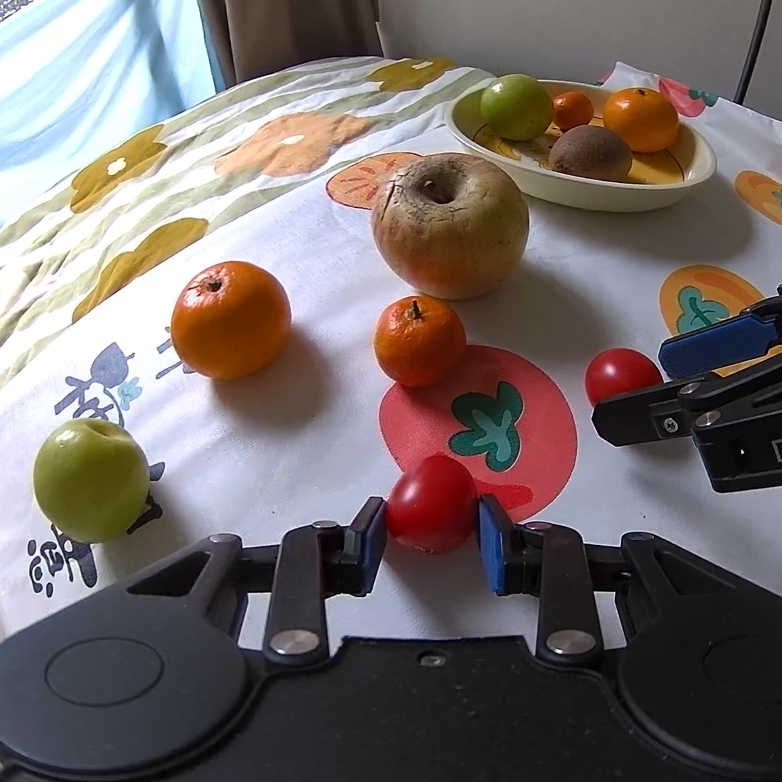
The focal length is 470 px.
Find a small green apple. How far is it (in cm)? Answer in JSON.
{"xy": [90, 469], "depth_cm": 14.2}
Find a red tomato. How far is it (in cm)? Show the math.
Location: (432, 505)
Edges: (431, 456), (431, 553)
Span in the image = 553 − 456 = 97 px
Real span ≈ 3.1 cm
Depth = focal length × real span ÷ span in the image = 470 × 3.1 ÷ 97 = 15.0 cm
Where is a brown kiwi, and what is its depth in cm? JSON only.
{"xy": [592, 152], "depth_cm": 24.6}
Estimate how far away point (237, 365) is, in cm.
19.3
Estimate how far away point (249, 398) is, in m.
0.20
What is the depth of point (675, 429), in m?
0.13
